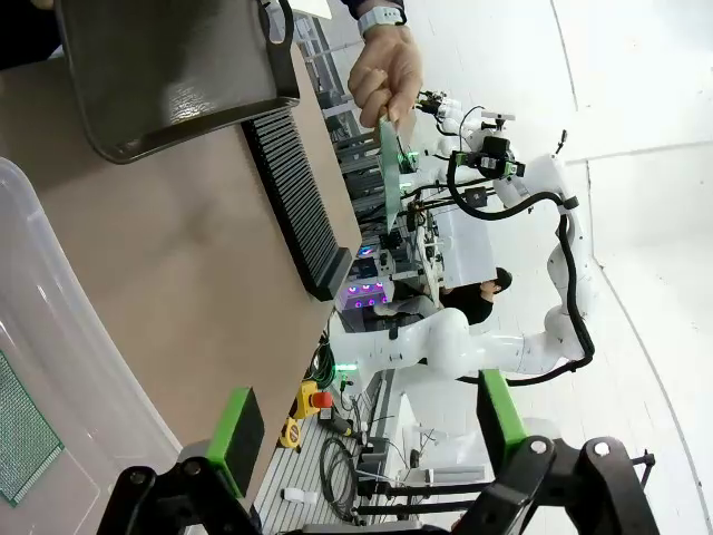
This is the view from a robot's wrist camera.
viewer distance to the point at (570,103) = 3.662 m.
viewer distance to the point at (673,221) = 4.038 m.
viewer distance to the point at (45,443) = 0.241 m.
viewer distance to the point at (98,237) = 0.346 m.
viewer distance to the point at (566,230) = 0.896 m.
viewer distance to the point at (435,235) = 2.924 m.
